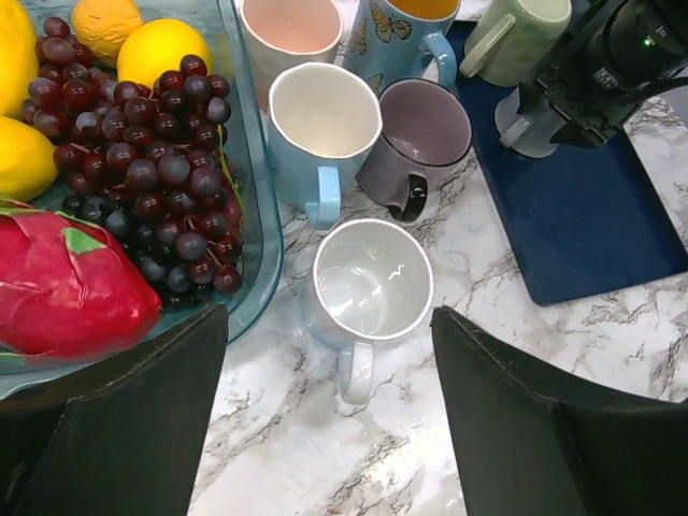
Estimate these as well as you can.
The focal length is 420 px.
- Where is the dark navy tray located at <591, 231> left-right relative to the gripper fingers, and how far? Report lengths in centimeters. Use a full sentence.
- Measured left/right from the fingertips, the dark navy tray located at <591, 231> sits 28.0 centimeters to the right.
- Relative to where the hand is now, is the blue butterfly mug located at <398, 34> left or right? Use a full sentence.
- Horizontally, the blue butterfly mug located at <398, 34> is offset from the gripper to the right.
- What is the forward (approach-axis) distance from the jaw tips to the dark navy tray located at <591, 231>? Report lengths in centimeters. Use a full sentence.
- Ignoring sideways offset, the dark navy tray located at <591, 231> is ahead of the fingertips along the approach axis by 24.5 centimeters.
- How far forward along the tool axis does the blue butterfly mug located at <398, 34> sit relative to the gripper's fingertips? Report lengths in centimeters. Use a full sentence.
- Counting only the direction the gripper points, the blue butterfly mug located at <398, 34> is ahead of the jaw tips by 30.5 centimeters.
